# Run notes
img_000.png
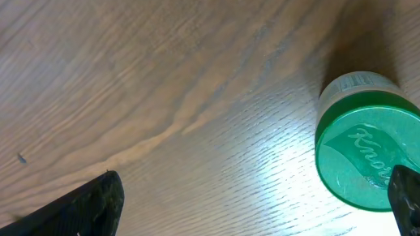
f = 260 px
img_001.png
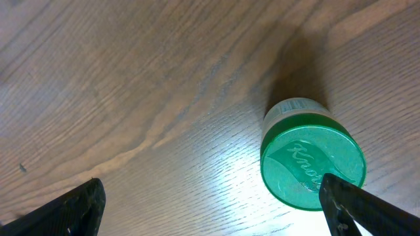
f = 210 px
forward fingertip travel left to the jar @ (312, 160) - 4 centimeters
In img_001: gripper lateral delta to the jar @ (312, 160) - right: 7 centimeters
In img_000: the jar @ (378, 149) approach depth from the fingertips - 4 centimeters
